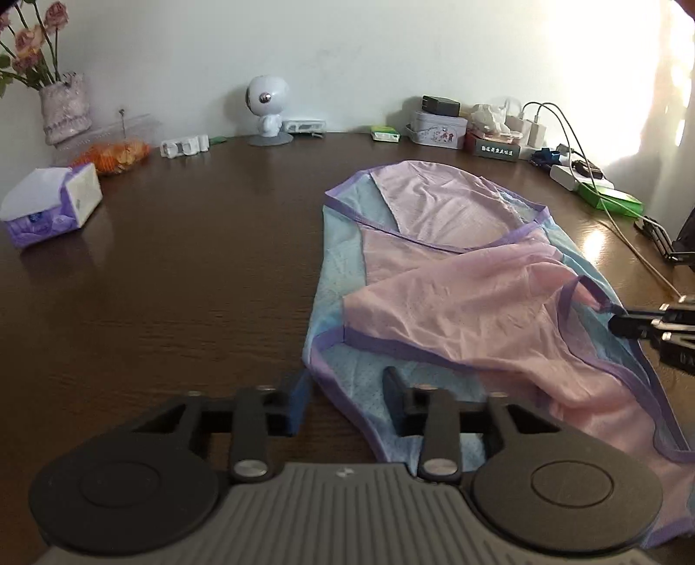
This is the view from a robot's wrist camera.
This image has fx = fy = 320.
The dark wooden table at (173, 270) is at a depth of 25 cm.
Of the spot at (151, 217) and the spot at (600, 205), the camera is farther from the spot at (600, 205).
Relative to the camera, the spot at (275, 92) sits at a depth of 46 cm.
Of the two, the spot at (600, 252) and the spot at (265, 176), the one nearest the camera is the spot at (600, 252).
